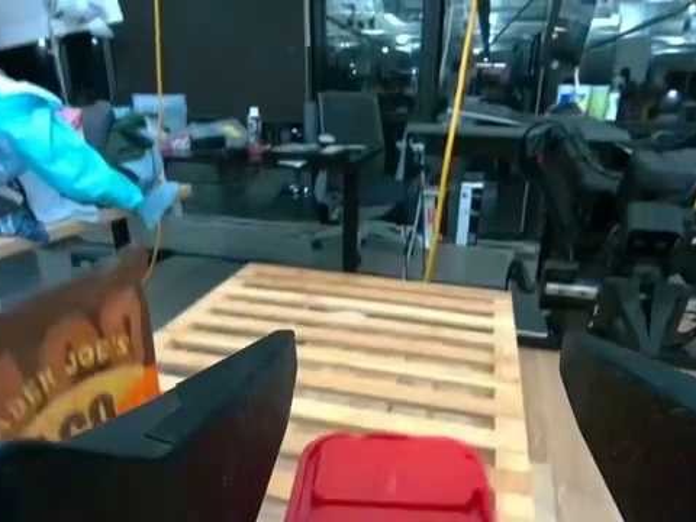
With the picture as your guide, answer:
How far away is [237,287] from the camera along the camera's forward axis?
424 millimetres

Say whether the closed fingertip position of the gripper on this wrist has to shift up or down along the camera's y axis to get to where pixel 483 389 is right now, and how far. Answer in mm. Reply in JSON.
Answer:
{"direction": "down", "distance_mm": 58}

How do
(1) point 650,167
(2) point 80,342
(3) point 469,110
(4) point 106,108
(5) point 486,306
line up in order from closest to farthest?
(2) point 80,342, (5) point 486,306, (1) point 650,167, (3) point 469,110, (4) point 106,108

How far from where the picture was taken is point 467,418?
0.842ft

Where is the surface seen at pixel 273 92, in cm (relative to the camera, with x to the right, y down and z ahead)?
(-46.0, -105.3, 295.9)

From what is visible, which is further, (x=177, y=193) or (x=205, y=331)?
(x=177, y=193)

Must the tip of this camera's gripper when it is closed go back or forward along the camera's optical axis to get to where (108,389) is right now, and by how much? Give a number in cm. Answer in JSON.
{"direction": "forward", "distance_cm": 3.4}

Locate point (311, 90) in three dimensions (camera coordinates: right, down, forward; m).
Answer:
(-0.224, -1.057, 2.933)

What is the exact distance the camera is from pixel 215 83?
300.4 cm

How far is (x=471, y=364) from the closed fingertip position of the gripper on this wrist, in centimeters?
21.5

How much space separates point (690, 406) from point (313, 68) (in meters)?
3.153

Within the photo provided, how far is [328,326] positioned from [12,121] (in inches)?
38.74

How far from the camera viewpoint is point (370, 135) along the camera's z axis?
2500mm

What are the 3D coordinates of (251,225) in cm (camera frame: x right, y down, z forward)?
(-67.5, -25.0, 336.4)

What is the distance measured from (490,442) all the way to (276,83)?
3016 millimetres

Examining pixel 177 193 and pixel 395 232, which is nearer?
pixel 177 193

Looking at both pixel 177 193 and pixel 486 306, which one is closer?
pixel 486 306

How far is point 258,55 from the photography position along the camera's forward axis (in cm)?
294.3

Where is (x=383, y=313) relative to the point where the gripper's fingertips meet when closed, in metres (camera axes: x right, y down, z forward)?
(0.012, 0.022, 0.265)

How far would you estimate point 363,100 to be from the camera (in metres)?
2.683

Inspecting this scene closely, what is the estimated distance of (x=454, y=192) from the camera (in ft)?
10.025

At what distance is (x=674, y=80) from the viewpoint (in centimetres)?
267.7

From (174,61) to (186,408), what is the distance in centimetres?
338.8

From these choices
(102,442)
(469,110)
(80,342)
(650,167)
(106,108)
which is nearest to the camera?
(102,442)

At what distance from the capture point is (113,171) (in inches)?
44.53

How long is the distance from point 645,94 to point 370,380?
321.2 centimetres

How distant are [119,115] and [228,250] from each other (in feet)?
5.406
